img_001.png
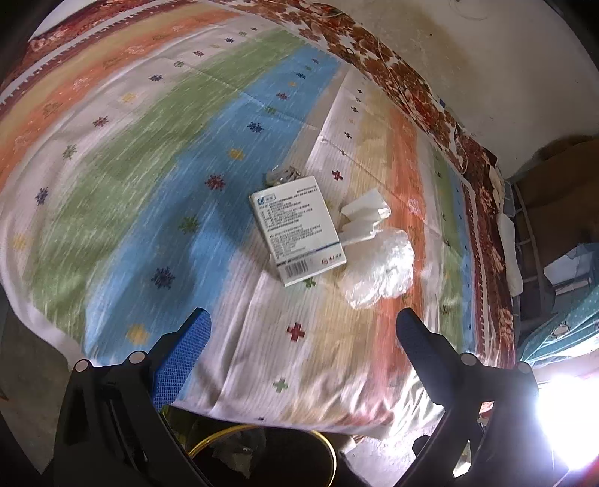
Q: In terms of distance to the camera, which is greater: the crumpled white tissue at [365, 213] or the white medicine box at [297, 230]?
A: In this photo, of the crumpled white tissue at [365, 213] and the white medicine box at [297, 230], the more distant one is the crumpled white tissue.
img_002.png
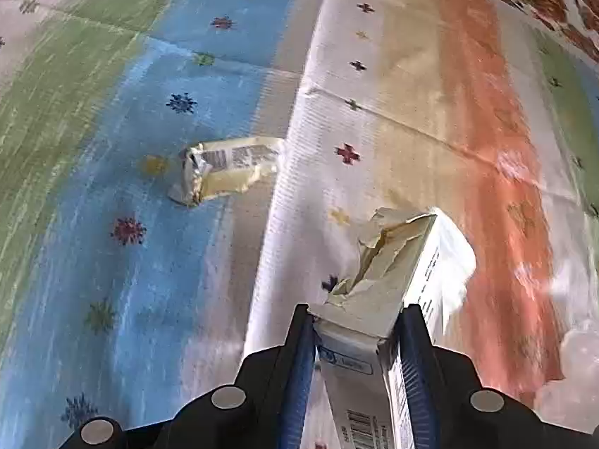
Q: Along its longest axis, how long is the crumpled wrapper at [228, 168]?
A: The longest measurement of the crumpled wrapper at [228, 168] is around 7 centimetres.
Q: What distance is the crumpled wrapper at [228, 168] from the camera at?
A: From the viewpoint of this photo, the crumpled wrapper at [228, 168] is 28 centimetres away.
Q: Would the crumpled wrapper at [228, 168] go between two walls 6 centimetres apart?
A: yes
